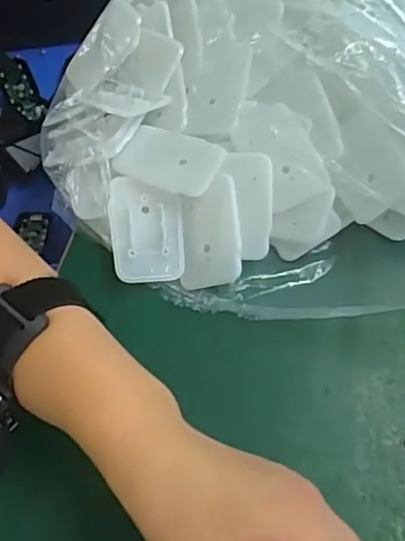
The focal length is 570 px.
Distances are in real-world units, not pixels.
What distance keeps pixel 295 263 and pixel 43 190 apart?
0.38 m

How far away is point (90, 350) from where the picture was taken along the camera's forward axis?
26.6 centimetres

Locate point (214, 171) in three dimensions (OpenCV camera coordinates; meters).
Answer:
(0.007, -0.061, 0.352)

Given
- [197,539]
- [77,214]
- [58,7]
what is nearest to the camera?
[197,539]

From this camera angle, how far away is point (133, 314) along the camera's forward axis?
0.34 m

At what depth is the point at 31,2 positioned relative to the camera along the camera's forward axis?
0.69 metres

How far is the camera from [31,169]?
0.65 m

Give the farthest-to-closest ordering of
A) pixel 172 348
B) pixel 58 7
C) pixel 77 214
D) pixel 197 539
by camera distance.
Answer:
pixel 58 7, pixel 77 214, pixel 172 348, pixel 197 539

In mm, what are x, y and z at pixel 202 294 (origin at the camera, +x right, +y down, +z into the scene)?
(0, 14, 349)

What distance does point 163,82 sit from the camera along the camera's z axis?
0.38 m

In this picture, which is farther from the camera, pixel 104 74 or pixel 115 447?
pixel 104 74

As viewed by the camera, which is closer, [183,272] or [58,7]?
[183,272]

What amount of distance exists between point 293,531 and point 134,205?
20.5cm

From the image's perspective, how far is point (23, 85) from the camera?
700 mm

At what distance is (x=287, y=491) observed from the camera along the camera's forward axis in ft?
0.81

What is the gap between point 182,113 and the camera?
374 mm

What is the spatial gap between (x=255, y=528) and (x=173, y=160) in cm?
21.9

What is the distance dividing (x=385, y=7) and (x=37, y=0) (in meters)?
0.47

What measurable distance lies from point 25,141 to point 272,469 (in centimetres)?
50.4

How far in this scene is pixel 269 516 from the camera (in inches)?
9.13

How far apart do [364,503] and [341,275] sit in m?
0.13

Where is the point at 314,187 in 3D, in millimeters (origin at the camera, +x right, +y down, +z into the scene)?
(68, -51, 349)

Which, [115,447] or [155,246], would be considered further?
[155,246]
